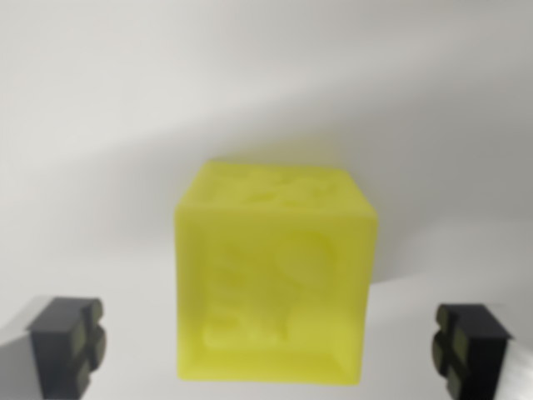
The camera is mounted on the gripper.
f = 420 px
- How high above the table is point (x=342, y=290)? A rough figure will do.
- It's 50 mm up.
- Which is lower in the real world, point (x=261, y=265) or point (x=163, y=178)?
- It's point (x=163, y=178).
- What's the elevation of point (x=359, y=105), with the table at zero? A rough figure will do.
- It's 0 mm up.
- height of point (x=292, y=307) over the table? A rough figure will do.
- Its height is 51 mm.
